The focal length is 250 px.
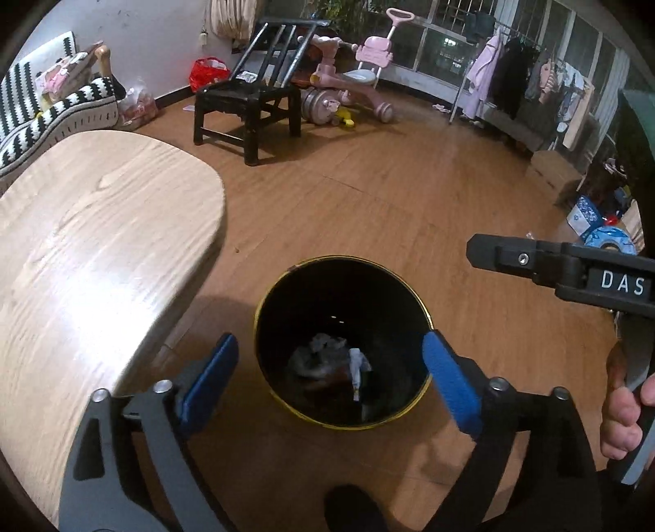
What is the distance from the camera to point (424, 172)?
1.12m

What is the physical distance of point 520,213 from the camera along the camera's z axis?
3.671 ft

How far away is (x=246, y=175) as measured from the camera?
880mm

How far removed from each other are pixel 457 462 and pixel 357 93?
1.80 m

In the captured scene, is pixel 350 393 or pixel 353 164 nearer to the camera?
pixel 350 393

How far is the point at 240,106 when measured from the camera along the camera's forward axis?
0.80 metres

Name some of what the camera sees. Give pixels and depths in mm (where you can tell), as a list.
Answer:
- light wooden table (94, 245)
- black chair (250, 102): 759 mm
- clothes rack (511, 74)
- pink tricycle (351, 81): 1151 mm

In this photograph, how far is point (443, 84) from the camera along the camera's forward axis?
6.902 feet

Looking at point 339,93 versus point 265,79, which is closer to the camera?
point 265,79

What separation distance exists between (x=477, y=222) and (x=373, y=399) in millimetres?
882

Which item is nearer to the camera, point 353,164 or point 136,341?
point 136,341

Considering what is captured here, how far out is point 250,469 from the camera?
36.2 centimetres

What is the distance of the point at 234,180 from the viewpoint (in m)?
0.85

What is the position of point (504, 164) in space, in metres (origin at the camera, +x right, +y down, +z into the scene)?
(1.434, -0.831, 1.561)

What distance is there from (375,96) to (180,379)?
1.73 metres

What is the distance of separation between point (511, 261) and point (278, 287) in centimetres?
28.7

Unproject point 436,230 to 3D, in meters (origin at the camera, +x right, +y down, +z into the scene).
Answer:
(0.392, -0.130, 0.855)

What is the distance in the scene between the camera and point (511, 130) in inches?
77.76
